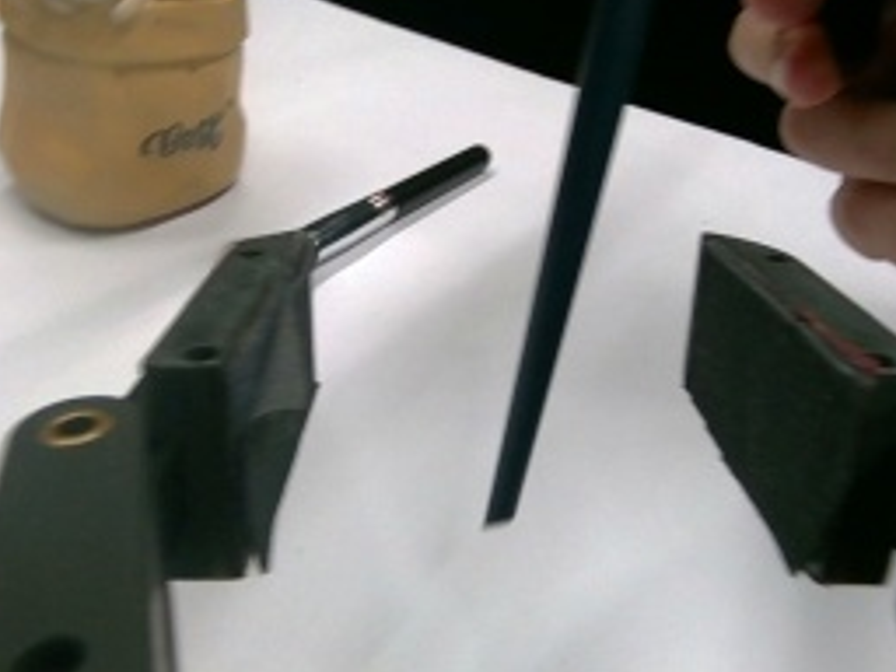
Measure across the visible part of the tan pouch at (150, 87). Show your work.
Real size ≈ 7.3 cm
Edge pixels: (5, 87), (239, 87)
Size in the image = 239 - 5 = 234 px
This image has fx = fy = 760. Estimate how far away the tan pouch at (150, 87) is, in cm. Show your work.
Depth = focal length * real size / size in the image = 760 * 7.3 / 234 = 23.7 cm
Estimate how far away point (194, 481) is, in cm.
7.8
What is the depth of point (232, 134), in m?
0.278
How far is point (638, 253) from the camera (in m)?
0.309
